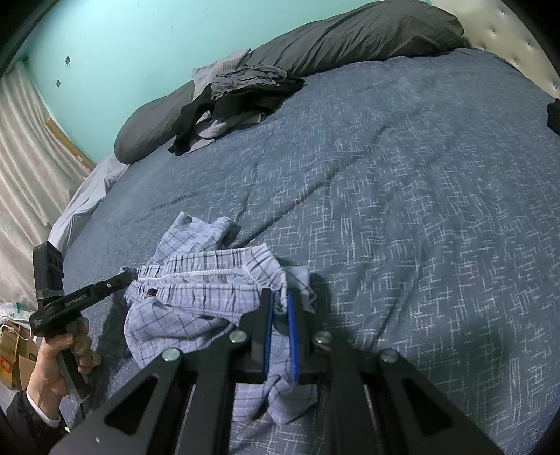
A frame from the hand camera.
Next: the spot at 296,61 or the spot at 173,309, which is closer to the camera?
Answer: The spot at 173,309.
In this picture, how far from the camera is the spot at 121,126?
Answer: 42.9 inches.
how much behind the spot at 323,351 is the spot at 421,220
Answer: 3.1 inches.
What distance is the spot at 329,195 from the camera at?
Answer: 8.3 inches.
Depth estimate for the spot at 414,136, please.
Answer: 8.2 inches.
